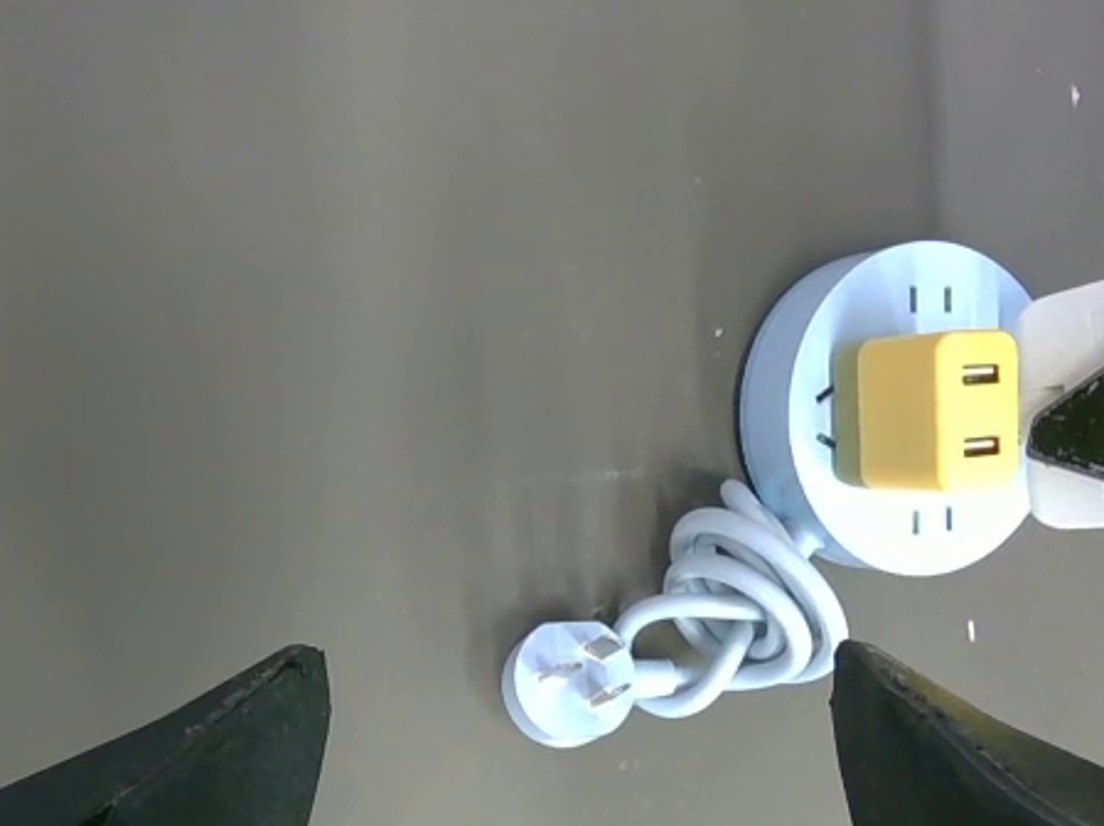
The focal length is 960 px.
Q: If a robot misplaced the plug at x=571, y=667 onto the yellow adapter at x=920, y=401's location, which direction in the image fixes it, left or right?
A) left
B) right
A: A
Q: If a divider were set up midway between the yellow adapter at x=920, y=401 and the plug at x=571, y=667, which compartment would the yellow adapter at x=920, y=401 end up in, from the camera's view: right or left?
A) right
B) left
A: A
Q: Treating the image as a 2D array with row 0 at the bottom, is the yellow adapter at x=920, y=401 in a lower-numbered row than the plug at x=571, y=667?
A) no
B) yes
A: A
